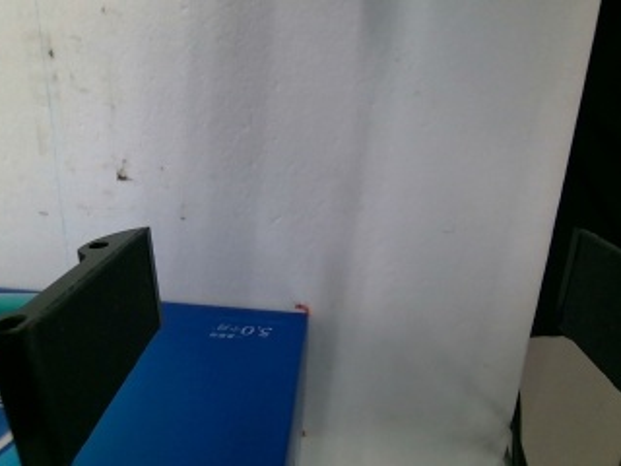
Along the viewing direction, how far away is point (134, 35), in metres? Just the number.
0.231
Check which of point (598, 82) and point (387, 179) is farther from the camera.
point (598, 82)
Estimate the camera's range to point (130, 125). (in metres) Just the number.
0.244
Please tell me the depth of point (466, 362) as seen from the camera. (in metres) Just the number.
0.273
